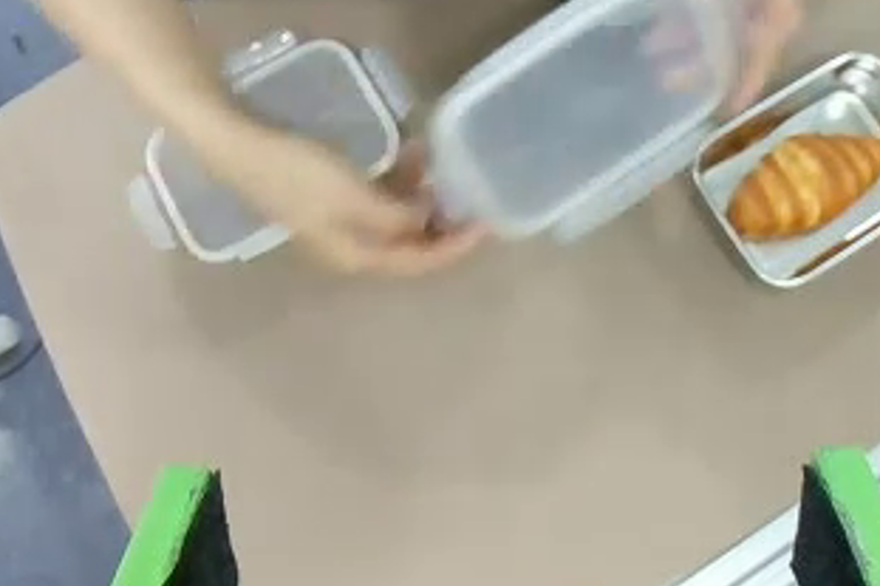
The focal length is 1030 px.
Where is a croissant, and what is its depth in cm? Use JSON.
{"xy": [813, 176], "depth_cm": 73.9}
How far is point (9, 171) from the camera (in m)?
0.79
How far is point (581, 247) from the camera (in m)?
0.77
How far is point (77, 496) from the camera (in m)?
1.55
